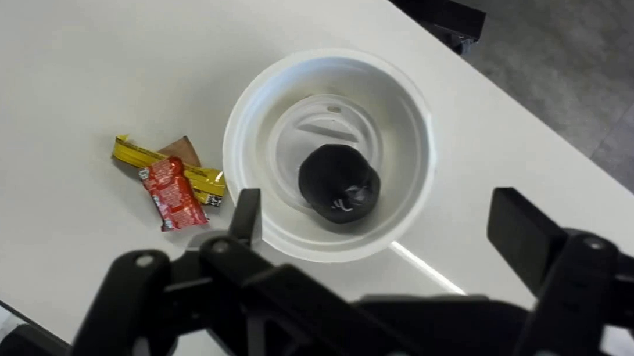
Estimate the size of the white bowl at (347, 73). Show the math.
True span ≈ 15.2 cm
Edge pixels: (313, 50), (343, 261)
Span in the image = √((343 − 313)² + (261 − 50)²) = 213 px
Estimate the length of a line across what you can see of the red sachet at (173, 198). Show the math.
True span ≈ 5.5 cm
Edge pixels: (159, 161), (185, 226)
Span in the image = √((185 − 159)² + (226 − 161)²) = 70 px
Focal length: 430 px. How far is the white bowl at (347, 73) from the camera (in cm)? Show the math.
Depth = focal length × true span ÷ span in the image = 430 × 15.2 ÷ 213 = 30.7 cm
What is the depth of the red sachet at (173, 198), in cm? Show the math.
Depth = focal length × true span ÷ span in the image = 430 × 5.5 ÷ 70 = 33.8 cm
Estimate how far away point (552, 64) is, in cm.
122.7
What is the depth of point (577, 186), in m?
0.360
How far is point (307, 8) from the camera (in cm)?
34.3
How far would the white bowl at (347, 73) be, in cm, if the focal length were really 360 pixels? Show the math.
Depth = focal length × true span ÷ span in the image = 360 × 15.2 ÷ 213 = 25.7 cm
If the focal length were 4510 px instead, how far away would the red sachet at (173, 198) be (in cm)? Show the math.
Depth = focal length × true span ÷ span in the image = 4510 × 5.5 ÷ 70 = 354.4 cm
